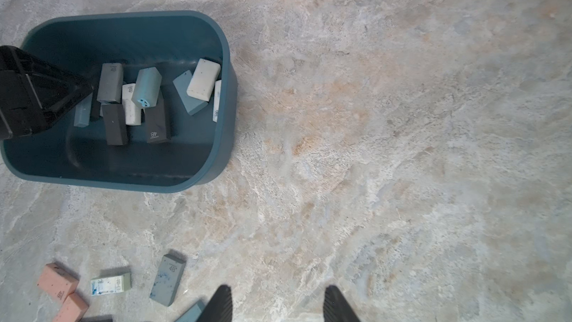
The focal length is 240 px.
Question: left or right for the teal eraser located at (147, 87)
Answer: Left

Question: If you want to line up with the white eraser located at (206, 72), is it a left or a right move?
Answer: Left

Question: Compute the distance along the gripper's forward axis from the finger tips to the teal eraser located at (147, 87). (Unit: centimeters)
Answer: 20.7 cm

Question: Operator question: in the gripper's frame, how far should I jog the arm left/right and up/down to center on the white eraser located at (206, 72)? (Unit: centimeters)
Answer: Left 8.6 cm / up 5.3 cm

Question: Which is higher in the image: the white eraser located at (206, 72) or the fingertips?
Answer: The white eraser located at (206, 72)

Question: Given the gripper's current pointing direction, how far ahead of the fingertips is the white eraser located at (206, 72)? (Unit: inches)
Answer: 8.8 in

